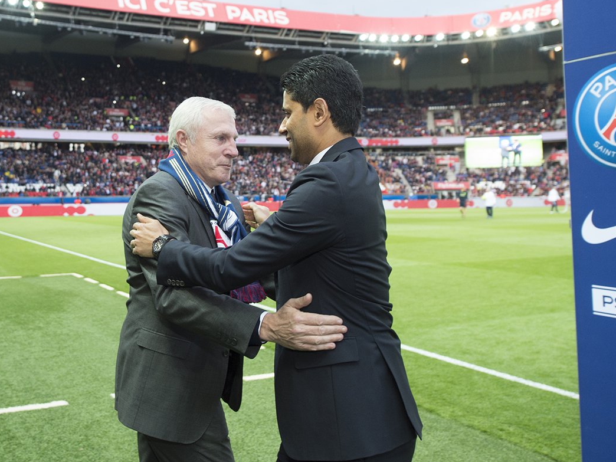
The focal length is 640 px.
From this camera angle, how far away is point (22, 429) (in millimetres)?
4991

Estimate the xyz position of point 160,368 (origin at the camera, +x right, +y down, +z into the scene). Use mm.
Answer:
(-625, 581, 2655)

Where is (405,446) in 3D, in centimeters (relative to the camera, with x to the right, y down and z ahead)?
(37, 82, 242)

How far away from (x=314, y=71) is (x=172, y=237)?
848 mm

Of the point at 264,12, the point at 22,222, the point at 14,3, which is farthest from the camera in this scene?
the point at 264,12

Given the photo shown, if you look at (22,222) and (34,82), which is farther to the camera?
(34,82)

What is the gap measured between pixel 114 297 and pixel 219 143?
28.9 ft

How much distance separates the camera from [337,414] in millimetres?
2253

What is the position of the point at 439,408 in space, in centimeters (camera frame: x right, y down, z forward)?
(114, 153, 555)

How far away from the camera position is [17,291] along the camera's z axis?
38.2 ft

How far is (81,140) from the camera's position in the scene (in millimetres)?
51874

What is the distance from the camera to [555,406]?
5.57 m

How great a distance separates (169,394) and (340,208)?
1.12 meters

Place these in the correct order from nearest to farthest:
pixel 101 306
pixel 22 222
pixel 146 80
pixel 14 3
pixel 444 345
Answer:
pixel 444 345
pixel 101 306
pixel 22 222
pixel 14 3
pixel 146 80

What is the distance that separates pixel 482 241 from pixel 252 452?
57.5 feet

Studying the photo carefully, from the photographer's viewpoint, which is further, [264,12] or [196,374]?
[264,12]

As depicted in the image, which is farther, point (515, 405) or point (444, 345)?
point (444, 345)

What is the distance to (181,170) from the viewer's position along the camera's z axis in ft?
9.13

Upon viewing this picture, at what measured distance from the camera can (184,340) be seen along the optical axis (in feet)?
8.75

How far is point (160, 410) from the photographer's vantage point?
263cm

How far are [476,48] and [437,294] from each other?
58.7 m

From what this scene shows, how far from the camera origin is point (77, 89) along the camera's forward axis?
5617cm

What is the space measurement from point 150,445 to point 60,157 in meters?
53.6
